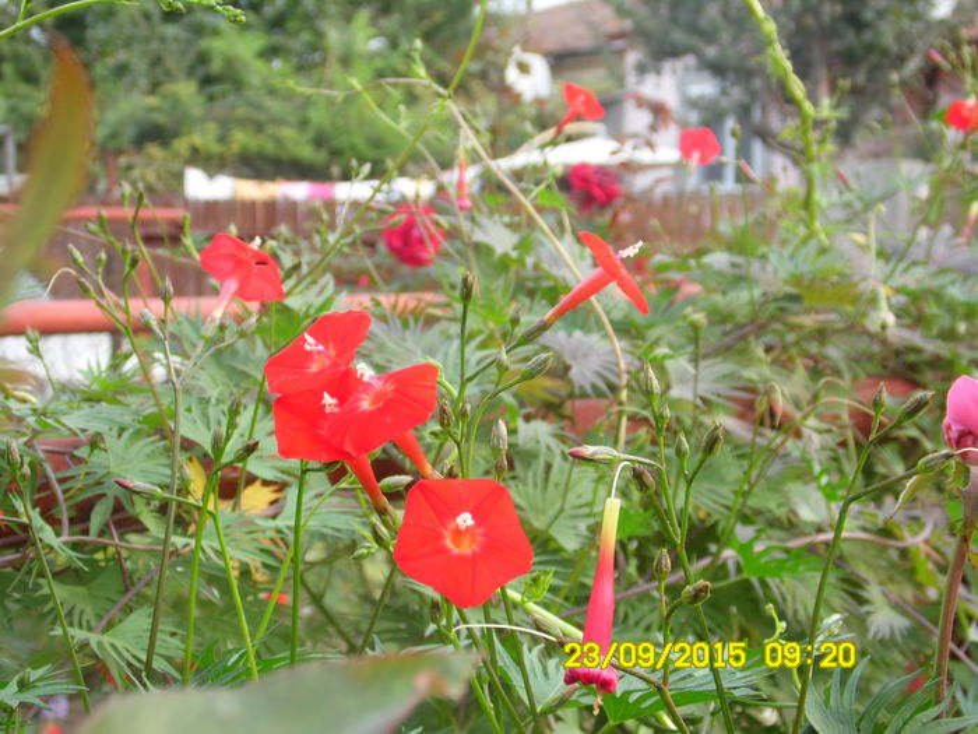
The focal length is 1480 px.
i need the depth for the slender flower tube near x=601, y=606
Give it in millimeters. The slender flower tube near x=601, y=606 sits about 290 mm away.
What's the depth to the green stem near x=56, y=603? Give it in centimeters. Close to 30.2 cm.
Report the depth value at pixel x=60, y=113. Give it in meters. Somewhere near 0.176 m.
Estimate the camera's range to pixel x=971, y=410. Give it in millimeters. Roughly 297 mm from the viewpoint.
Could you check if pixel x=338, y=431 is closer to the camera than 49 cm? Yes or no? Yes.
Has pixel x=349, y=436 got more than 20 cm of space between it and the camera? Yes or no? Yes.
